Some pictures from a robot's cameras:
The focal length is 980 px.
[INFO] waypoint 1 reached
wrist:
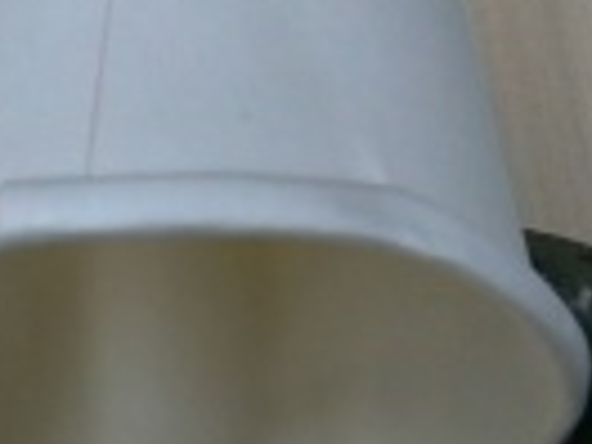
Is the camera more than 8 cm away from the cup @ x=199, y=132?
no
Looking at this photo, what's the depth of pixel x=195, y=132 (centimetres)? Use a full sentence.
In camera coordinates, pixel x=195, y=132 has a depth of 6.1 cm.
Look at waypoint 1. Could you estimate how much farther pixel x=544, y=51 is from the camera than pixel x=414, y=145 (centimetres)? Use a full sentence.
Relative to the camera, pixel x=544, y=51 is deeper than pixel x=414, y=145 by 13.0 cm.
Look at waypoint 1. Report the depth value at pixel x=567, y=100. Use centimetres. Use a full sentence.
Along the camera's viewing axis, pixel x=567, y=100 is 19.5 cm out.
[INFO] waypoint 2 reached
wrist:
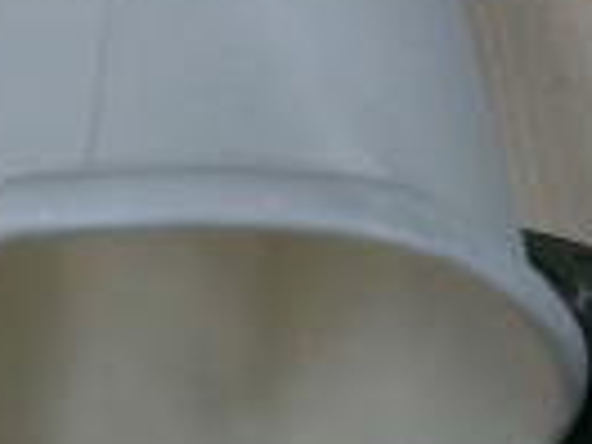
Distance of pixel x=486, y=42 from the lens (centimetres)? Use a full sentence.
Pixel x=486, y=42 has a depth from the camera of 18.5 cm.
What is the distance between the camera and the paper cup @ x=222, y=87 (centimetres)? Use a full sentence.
The estimated depth of the paper cup @ x=222, y=87 from the camera is 6.3 cm.
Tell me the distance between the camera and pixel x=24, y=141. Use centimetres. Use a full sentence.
Looking through the camera, pixel x=24, y=141 is about 6.2 cm away.
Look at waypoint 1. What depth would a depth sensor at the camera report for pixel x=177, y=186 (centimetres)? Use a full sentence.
In camera coordinates, pixel x=177, y=186 has a depth of 5.8 cm.
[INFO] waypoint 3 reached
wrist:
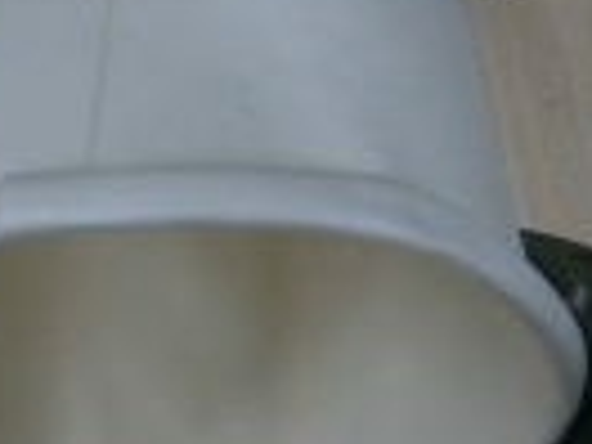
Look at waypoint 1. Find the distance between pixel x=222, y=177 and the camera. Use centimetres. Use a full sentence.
The distance from the camera to pixel x=222, y=177 comes out to 5.9 cm.
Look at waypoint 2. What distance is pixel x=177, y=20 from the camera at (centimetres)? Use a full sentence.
The image puts pixel x=177, y=20 at a depth of 6.6 cm.
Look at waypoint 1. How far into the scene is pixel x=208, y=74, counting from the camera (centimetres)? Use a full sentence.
Pixel x=208, y=74 is at a depth of 6.4 cm.
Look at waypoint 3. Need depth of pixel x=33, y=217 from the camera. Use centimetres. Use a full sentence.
The z-distance from the camera to pixel x=33, y=217 is 5.8 cm.
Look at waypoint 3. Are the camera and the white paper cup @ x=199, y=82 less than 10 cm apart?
yes
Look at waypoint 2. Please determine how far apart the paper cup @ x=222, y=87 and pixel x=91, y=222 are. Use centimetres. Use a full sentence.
The paper cup @ x=222, y=87 and pixel x=91, y=222 are 1.3 cm apart.
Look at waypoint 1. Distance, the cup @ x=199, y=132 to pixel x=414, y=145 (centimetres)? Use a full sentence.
The distance from the cup @ x=199, y=132 to pixel x=414, y=145 is 1.5 cm.
